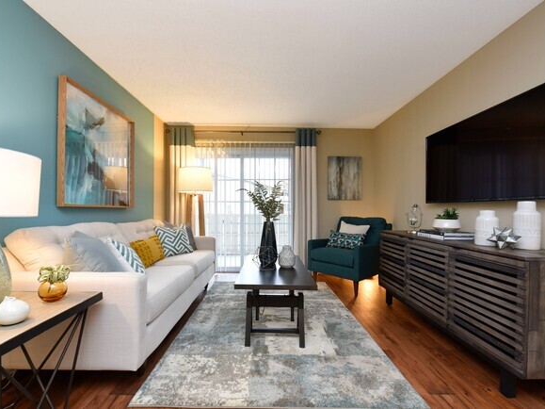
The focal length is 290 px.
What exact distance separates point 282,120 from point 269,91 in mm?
1126

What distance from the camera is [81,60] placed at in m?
2.61

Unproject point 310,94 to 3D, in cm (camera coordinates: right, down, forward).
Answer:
(45, -132, 354)

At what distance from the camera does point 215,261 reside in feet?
13.8

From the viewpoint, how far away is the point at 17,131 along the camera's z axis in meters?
1.94

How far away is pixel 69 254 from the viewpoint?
71.0 inches

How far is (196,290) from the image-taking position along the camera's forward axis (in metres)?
3.01

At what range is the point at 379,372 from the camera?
6.00 ft

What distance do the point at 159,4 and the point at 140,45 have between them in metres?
0.61

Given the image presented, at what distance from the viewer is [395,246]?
300 cm

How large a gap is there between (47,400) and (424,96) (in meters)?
4.20

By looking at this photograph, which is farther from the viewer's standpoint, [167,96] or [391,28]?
[167,96]

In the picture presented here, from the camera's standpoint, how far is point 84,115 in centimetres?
263

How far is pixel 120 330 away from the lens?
1649mm

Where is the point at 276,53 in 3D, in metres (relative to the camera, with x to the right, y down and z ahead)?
(0.03, -1.34, 2.61)

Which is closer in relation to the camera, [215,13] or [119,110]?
[215,13]

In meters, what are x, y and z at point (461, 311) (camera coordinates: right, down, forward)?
(1.29, 0.73, 2.01)

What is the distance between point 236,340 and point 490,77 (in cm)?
293

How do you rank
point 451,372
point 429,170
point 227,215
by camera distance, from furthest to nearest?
point 227,215, point 429,170, point 451,372

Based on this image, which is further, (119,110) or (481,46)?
(119,110)

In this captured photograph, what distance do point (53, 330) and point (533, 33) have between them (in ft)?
11.8

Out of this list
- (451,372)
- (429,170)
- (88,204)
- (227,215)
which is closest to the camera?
(451,372)

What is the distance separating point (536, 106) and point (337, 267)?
7.97ft
